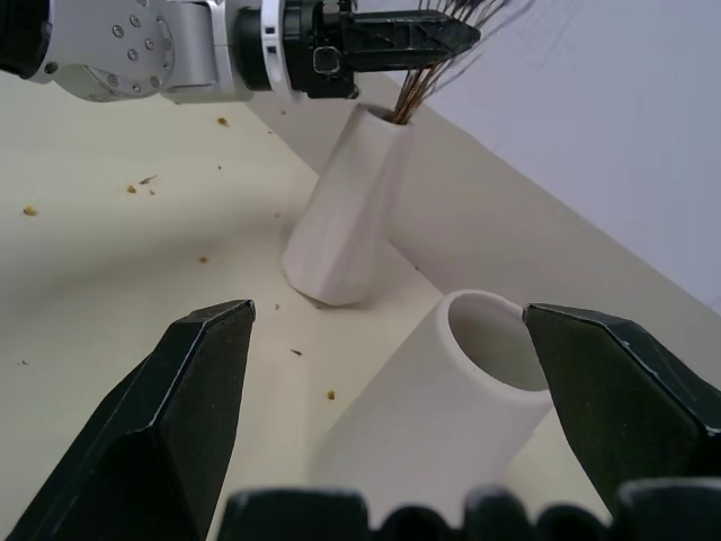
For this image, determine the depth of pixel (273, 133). 0.551 m
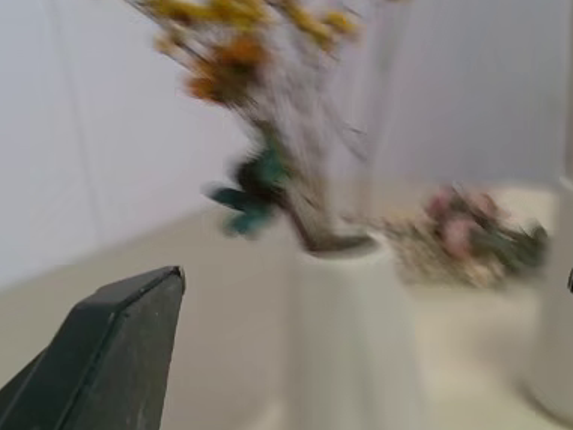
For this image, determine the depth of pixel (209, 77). 0.215 m
